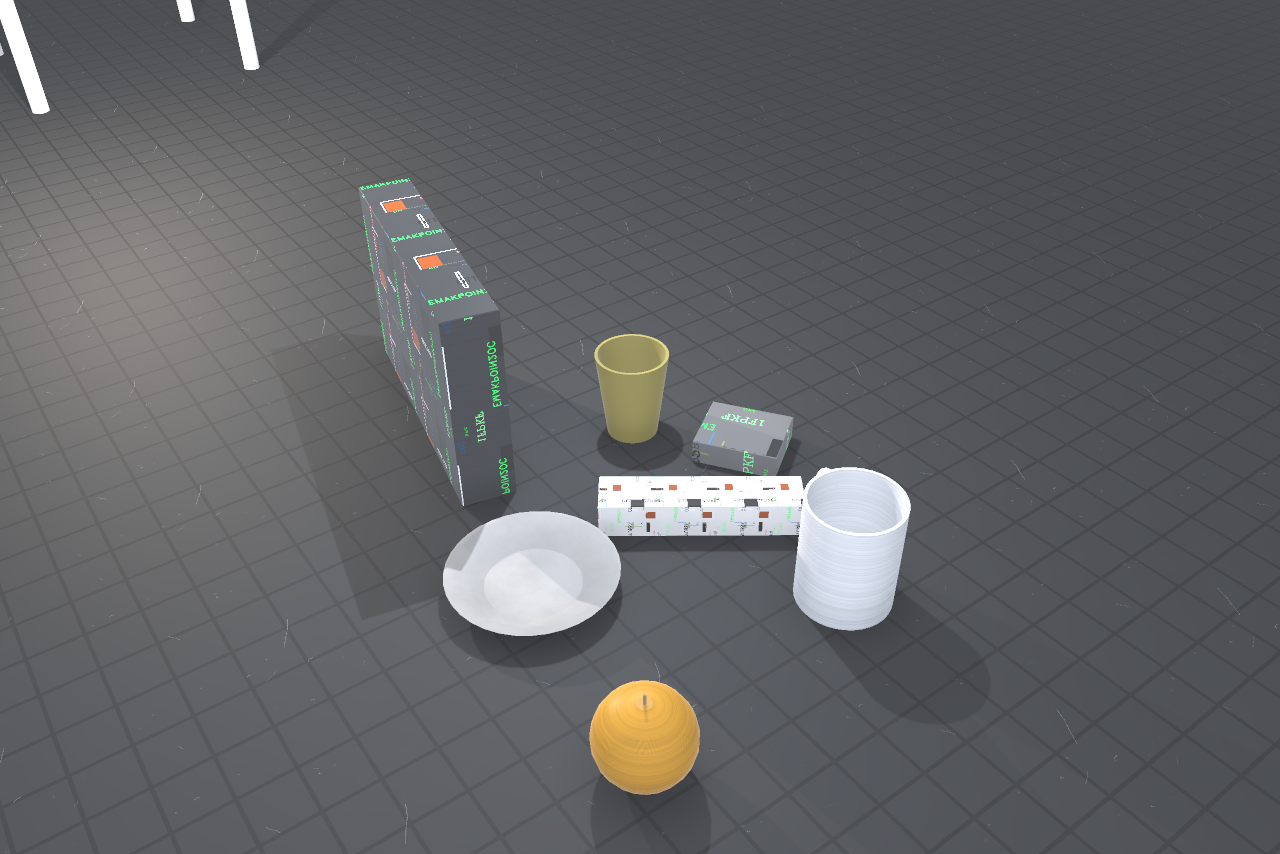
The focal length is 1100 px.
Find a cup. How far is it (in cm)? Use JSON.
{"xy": [632, 390], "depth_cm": 110.0}
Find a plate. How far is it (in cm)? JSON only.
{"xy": [531, 573], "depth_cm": 99.0}
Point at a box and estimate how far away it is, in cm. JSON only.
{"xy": [742, 439], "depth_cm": 111.2}
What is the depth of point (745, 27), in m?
2.294
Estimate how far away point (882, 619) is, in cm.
94.7
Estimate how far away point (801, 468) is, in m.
1.116
